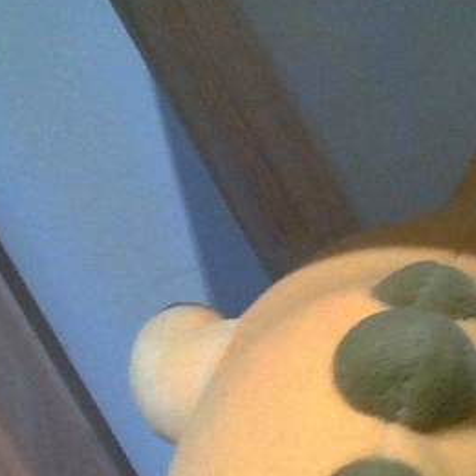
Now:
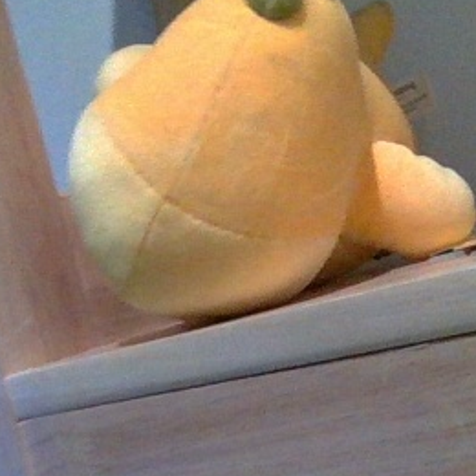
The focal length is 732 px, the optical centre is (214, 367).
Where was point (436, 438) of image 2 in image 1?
out of view
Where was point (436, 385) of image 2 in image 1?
out of view
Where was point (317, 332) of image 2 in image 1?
out of view
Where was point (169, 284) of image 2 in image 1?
out of view
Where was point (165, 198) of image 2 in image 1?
out of view
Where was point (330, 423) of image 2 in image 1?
out of view
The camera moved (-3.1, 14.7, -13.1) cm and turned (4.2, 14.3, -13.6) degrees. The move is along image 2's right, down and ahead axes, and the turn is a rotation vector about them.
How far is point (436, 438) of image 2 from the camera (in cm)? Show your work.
Match in image 1: out of view, so can't triangulate
Estimated depth: about 20.3 cm
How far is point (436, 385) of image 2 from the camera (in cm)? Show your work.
Match in image 1: out of view, so can't triangulate
Estimated depth: about 19.9 cm
